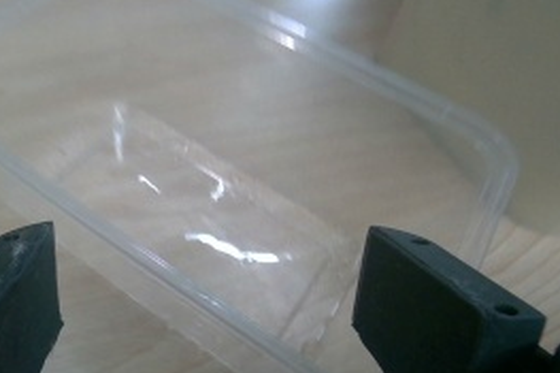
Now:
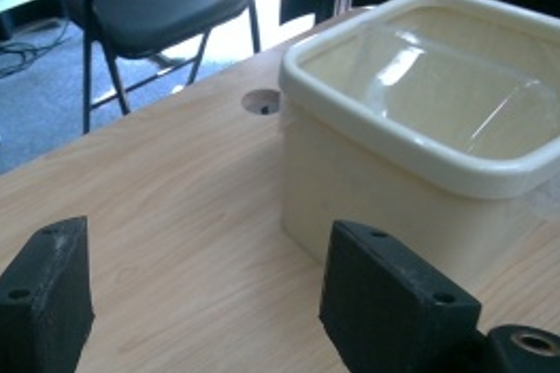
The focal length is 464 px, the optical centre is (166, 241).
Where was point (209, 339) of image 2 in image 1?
[246, 173]
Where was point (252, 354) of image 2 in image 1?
[306, 208]
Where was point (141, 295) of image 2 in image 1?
[157, 92]
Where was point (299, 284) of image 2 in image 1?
[389, 141]
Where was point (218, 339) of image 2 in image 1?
[259, 176]
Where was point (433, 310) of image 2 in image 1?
on the gripper
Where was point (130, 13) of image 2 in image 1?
out of view
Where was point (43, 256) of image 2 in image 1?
on the gripper
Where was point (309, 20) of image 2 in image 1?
out of view
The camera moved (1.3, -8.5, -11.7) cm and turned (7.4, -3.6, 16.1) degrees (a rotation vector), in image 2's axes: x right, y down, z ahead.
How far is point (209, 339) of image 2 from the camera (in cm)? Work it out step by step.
In image 1: (246, 173)
Lens distortion: small
Without the rotation = (246, 173) rotated by (-7.4, 3.6, -16.1) degrees = (261, 209)
Parallax in y = 209 - 339 = -130 px
Pixels from centre = 209 - 241 = -32 px
Depth = (focal length × move down - pixels from centre × move ahead) / parallax = (464 × (-8.5) - (-32) × (-11.7)) / (-130) = (-3944 - 374.4) / (-130) = -4318.4 / (-130) = 33.2 cm
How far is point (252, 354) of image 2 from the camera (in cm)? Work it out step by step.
In image 1: (306, 208)
Lens distortion: small
Without the rotation = (306, 208) rotated by (-7.4, 3.6, -16.1) degrees = (331, 225)
Parallax in y = 225 - 354 = -129 px
Pixels from centre = 225 - 241 = -16 px
Depth = (focal length × move down - pixels from centre × move ahead) / parallax = (464 × (-8.5) - (-16) × (-11.7)) / (-129) = (-3944 - 187.2) / (-129) = -4131.2 / (-129) = 32.0 cm
